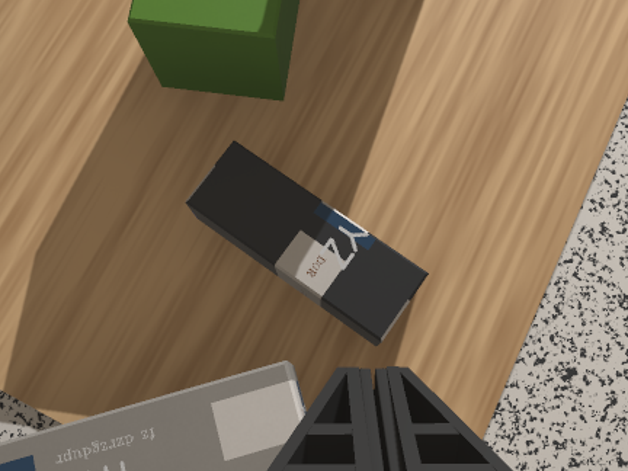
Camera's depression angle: 77 degrees
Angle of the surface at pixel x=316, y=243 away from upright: 90 degrees
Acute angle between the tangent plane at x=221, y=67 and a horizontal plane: 90 degrees
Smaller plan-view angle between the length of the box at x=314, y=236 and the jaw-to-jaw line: 36 degrees
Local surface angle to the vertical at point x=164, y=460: 90 degrees
